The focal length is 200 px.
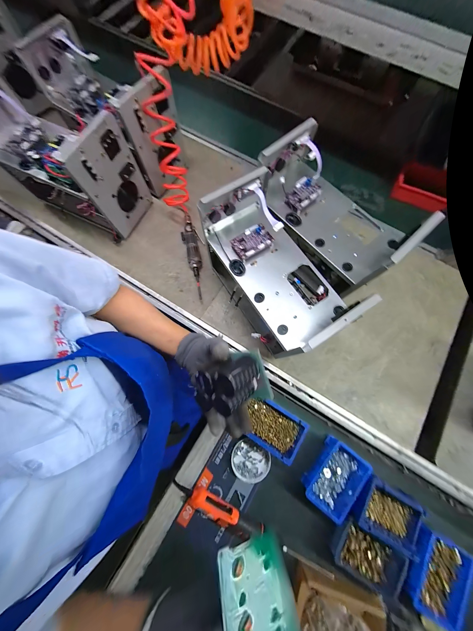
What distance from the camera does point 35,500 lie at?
15.2 cm

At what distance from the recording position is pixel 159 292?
66.4 centimetres

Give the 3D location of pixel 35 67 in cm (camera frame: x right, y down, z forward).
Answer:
(-58.6, -72.1, 59.4)

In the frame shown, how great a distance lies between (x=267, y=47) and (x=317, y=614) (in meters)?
2.036

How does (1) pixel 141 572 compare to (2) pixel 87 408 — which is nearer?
(2) pixel 87 408

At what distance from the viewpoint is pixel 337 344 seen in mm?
619

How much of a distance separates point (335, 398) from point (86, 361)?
604 millimetres

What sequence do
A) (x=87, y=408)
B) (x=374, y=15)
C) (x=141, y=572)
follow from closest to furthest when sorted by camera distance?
(x=87, y=408) < (x=374, y=15) < (x=141, y=572)

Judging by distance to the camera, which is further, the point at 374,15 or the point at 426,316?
the point at 426,316

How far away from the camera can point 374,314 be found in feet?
2.138

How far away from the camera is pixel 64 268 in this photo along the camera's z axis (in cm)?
25.6

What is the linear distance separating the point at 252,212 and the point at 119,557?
887 millimetres

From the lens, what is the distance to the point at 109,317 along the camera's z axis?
1.116ft

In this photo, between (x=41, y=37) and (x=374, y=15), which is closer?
(x=374, y=15)

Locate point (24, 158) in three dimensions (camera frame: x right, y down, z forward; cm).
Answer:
(-58.3, -43.3, 56.2)

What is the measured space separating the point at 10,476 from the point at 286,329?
424mm

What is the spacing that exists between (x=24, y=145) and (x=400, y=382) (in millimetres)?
1242

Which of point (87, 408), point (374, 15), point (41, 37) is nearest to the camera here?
point (87, 408)

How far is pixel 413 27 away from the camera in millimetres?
385

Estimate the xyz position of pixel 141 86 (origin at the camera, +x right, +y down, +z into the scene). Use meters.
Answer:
(-0.236, -0.566, 0.506)

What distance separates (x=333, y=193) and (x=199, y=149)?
0.583 meters

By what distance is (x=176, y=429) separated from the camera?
422 mm

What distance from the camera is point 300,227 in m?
0.527
